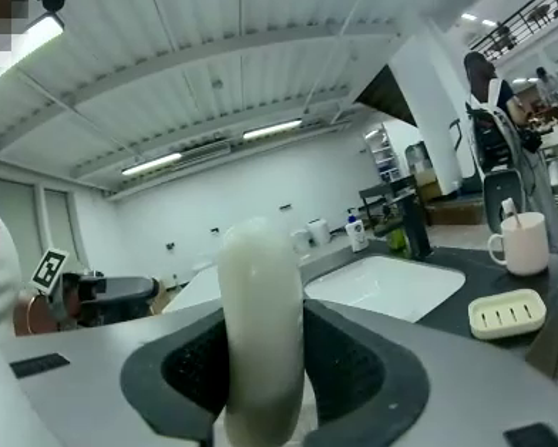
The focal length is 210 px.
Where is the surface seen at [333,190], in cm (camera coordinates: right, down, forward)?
(132.8, -79.3, 505.1)

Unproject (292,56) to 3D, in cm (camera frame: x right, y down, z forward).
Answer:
(18.5, -218.4, 231.5)

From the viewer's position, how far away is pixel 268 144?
455.6 cm

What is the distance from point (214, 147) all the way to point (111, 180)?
8.186ft

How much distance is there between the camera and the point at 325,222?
15.105 ft

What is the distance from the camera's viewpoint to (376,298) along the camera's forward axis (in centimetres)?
47.2

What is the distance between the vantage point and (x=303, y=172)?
4984mm

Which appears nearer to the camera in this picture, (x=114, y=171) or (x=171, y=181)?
(x=114, y=171)

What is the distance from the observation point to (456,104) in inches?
68.70

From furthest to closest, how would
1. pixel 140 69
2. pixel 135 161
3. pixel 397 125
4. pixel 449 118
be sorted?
pixel 397 125 → pixel 135 161 → pixel 449 118 → pixel 140 69

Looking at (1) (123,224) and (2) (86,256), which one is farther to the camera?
(1) (123,224)

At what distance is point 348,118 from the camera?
4576mm

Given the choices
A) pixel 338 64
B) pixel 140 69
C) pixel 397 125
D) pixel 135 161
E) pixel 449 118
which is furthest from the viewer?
pixel 397 125

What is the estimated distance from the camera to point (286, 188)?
4.954m

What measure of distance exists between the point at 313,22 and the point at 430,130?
2.162m

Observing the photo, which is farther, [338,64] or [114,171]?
[114,171]

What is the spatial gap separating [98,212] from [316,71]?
508.5 centimetres

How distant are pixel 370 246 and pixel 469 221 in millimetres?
2474

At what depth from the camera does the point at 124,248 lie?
450.9 centimetres

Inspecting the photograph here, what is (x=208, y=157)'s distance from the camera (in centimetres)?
423.5

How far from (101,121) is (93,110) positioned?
306 mm

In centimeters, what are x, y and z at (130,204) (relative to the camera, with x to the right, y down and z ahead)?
(-360.6, -38.0, 459.2)

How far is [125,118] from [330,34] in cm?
290.6
